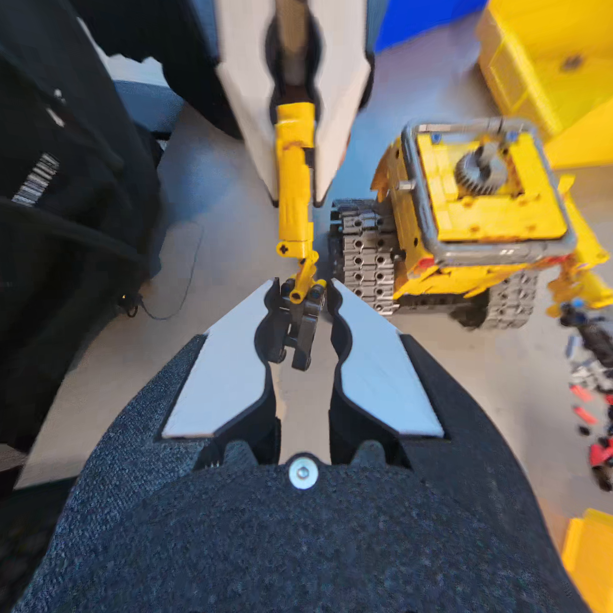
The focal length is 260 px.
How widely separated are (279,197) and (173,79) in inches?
12.48

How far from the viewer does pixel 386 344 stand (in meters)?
0.09

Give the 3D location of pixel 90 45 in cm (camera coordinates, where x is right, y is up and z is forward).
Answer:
(-17.5, 21.1, 20.8)

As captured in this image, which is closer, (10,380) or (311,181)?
(311,181)

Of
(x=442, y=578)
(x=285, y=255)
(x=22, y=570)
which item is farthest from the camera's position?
(x=22, y=570)

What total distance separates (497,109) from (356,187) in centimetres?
22.5

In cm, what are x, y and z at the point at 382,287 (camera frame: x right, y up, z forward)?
(5.7, 1.4, 19.3)

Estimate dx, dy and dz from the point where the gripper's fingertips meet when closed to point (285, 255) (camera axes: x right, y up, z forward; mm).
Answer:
(-10, 10, -29)

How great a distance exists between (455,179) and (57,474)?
1.151 feet

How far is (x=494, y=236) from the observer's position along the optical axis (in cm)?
14.0

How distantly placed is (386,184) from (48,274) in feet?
0.88

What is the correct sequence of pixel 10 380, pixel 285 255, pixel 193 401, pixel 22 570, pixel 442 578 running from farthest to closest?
pixel 10 380
pixel 22 570
pixel 285 255
pixel 193 401
pixel 442 578

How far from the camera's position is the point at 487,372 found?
9.21 inches

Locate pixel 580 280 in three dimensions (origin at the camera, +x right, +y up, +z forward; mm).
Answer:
(155, 15, 146)

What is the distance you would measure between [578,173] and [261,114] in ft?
1.29

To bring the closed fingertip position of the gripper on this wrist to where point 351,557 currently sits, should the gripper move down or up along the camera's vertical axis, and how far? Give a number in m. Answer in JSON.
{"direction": "down", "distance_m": 0.055}

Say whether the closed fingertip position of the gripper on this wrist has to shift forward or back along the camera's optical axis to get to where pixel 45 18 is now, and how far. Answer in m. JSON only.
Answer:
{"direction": "forward", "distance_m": 0.029}

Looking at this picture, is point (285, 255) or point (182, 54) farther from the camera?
point (182, 54)

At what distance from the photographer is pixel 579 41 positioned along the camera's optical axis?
0.34 m

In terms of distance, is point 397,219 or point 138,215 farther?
point 138,215

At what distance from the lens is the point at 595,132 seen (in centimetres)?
25.1

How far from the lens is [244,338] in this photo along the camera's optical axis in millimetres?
92

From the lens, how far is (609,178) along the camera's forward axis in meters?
0.30

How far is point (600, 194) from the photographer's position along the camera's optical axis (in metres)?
0.29

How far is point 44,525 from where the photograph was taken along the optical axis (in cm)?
17.1

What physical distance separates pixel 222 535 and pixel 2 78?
268mm

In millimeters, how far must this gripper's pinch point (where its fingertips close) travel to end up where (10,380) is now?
237
